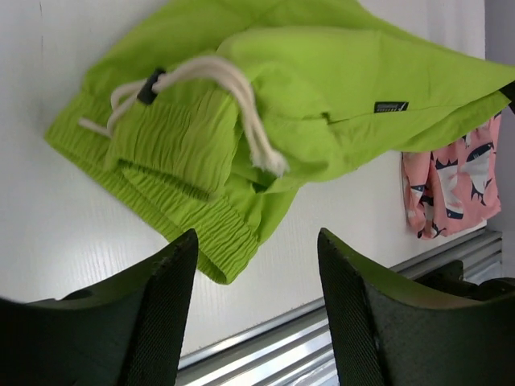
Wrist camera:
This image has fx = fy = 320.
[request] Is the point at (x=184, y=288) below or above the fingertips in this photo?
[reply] In the photo, the point at (x=184, y=288) is below the fingertips.
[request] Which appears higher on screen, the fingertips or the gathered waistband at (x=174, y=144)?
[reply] In the frame, the gathered waistband at (x=174, y=144) appears higher than the fingertips.
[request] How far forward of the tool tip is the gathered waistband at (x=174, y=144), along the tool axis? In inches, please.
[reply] Depth-wise, along the approach, the gathered waistband at (x=174, y=144) lies in front of the fingers by 2.8 in.
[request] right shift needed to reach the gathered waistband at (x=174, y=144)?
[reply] No.
